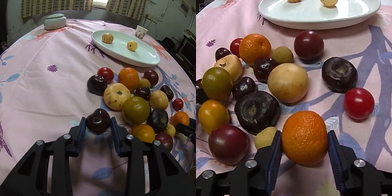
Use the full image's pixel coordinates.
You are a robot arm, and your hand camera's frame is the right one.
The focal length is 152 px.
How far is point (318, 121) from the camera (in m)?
0.115
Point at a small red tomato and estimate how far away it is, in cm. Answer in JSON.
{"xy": [359, 103], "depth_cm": 13.6}
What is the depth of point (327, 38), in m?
0.229
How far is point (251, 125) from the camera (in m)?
0.142
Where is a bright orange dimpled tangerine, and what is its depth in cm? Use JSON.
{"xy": [304, 138], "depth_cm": 10.5}
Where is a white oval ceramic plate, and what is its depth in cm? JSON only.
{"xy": [347, 11], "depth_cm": 26.4}
